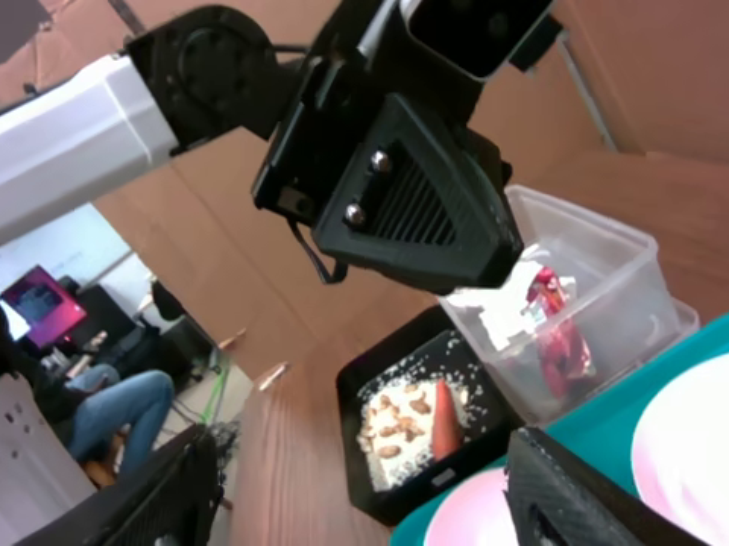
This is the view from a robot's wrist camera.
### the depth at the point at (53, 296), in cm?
The depth is 294 cm.

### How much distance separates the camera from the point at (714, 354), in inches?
Depth: 17 in.

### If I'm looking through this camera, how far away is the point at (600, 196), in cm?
74 cm.

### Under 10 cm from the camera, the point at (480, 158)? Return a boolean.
false

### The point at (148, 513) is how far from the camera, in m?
The depth is 0.07 m.

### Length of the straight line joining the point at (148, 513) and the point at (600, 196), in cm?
Somewhere around 79 cm.

